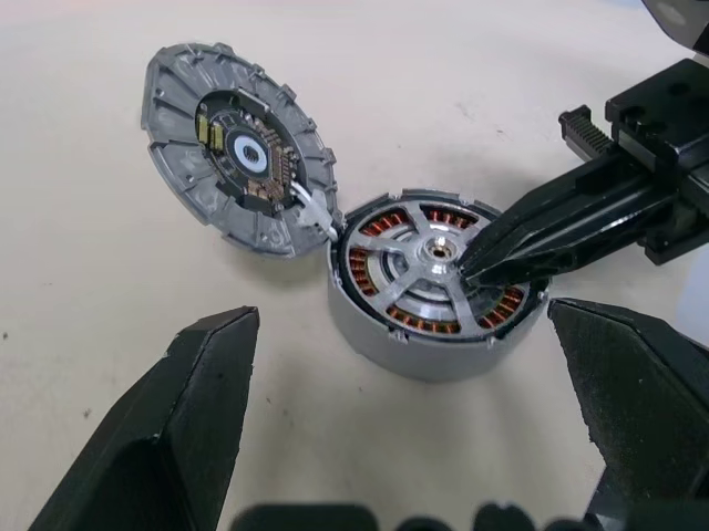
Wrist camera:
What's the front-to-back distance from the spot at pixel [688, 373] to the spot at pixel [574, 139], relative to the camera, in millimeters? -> About 115 mm.
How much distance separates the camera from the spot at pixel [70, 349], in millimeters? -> About 160 mm.
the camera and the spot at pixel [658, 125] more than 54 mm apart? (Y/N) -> Y.
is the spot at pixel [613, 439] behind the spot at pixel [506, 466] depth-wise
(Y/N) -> N.
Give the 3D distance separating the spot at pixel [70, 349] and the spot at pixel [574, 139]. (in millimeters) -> About 216 mm.
